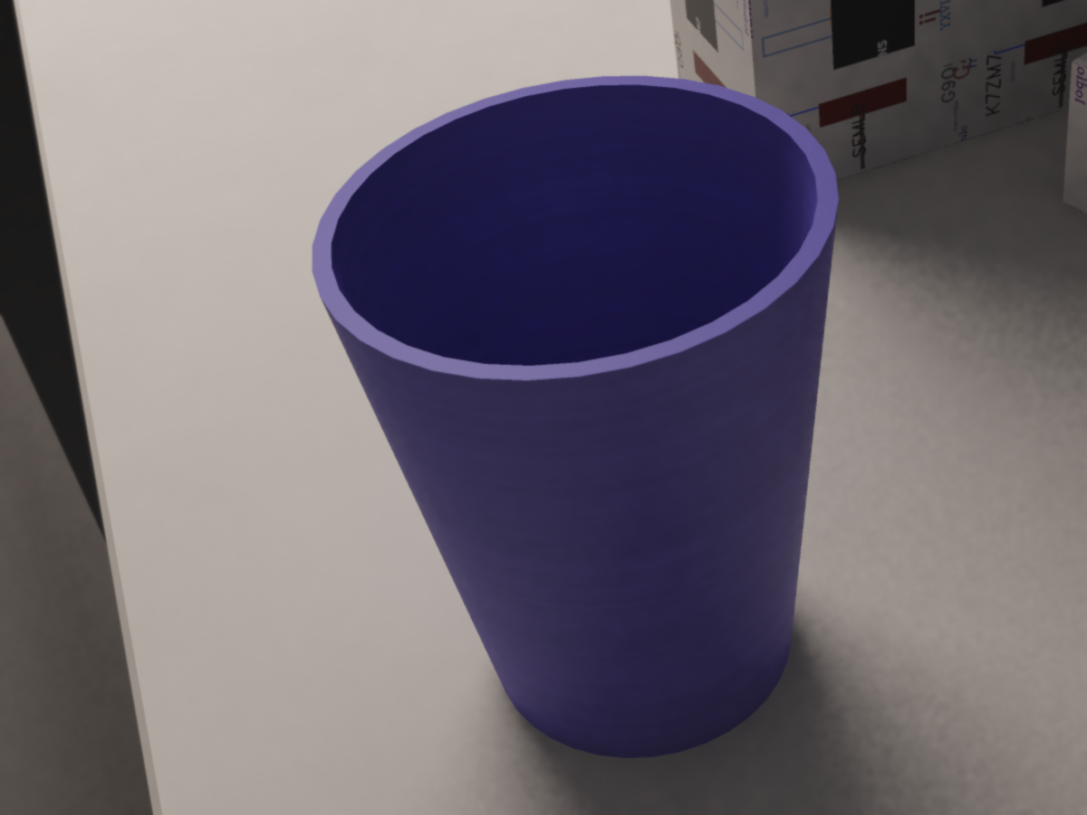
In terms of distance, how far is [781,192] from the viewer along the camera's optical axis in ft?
0.854

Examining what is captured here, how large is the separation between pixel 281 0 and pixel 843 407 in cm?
28.5

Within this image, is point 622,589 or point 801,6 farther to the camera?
point 801,6

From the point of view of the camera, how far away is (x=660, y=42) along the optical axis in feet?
1.591

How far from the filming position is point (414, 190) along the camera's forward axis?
0.272m

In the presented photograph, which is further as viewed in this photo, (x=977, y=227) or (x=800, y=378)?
(x=977, y=227)

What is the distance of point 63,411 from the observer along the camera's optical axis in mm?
1698

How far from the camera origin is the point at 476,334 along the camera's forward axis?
291 mm

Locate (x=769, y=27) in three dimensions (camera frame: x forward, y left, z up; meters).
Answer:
(0.382, -0.053, 0.089)

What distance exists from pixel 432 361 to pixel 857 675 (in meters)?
0.115

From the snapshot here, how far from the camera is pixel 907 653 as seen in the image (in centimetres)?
29.6

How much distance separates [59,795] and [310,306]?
0.917ft

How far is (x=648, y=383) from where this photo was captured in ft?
0.718

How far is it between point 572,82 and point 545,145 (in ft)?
0.038

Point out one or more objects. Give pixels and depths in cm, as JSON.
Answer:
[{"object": "cup", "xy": [617, 465], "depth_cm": 22.9}]

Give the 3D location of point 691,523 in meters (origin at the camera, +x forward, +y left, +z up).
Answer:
(0.243, -0.022, -0.017)

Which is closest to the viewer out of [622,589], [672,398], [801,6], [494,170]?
[672,398]

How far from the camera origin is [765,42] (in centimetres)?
38.4
